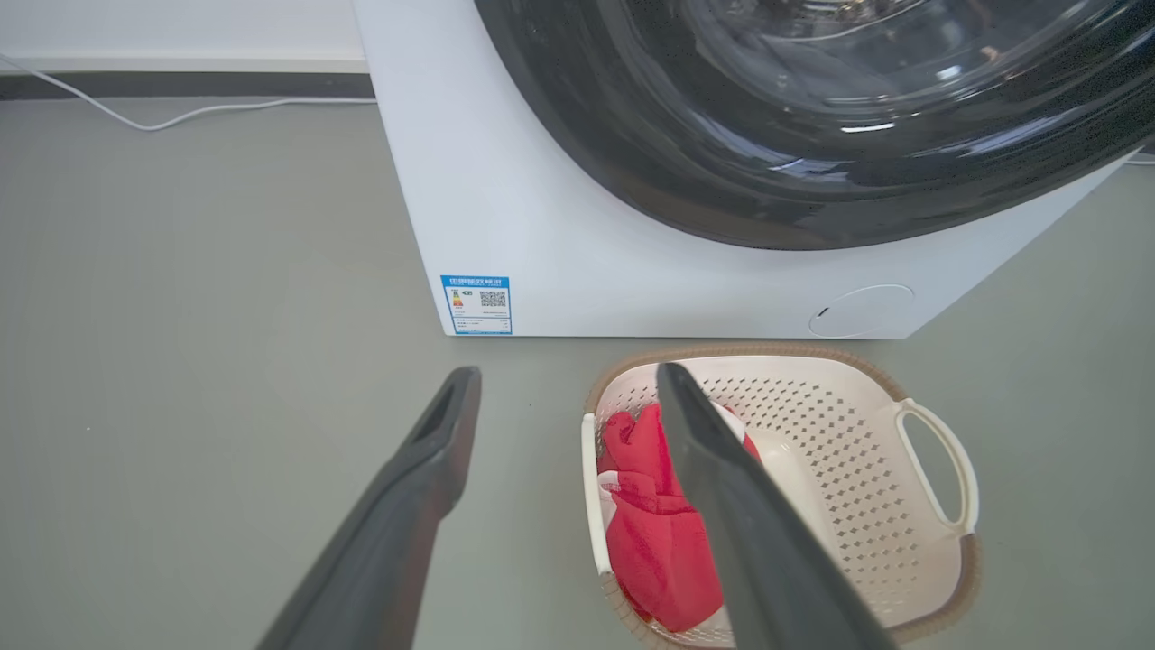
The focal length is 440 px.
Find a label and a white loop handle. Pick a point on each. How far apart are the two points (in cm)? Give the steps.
Label: pixel (475, 292), depth ≈ 45.3 cm
White loop handle: pixel (908, 407), depth ≈ 36.6 cm
Gap across the image ≈ 39.6 cm
Depth gap = 45.3 - 36.6 = 8.7 cm
Straight-line distance = √(gap across the image² + depth gap²) = √(39.6² + 8.7²) = 40.5 cm
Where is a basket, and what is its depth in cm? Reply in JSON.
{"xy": [804, 391], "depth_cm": 42.7}
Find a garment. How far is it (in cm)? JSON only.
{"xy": [655, 533], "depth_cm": 32.9}
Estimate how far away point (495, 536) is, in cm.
42.6
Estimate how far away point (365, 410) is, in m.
0.487
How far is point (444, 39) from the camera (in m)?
0.250
